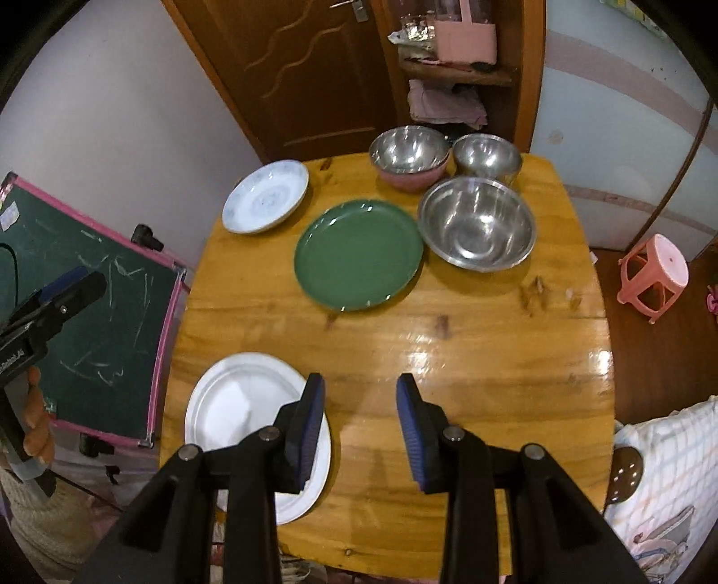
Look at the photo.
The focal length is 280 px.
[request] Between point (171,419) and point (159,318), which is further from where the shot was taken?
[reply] Point (159,318) is deeper.
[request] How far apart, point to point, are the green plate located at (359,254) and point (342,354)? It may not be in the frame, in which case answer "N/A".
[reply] Straight line: 13.3 cm.
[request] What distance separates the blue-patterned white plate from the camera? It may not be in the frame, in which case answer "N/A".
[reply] That's 46.0 cm.
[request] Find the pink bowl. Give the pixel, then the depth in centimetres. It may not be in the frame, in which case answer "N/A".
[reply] (411,160), 37.3 cm
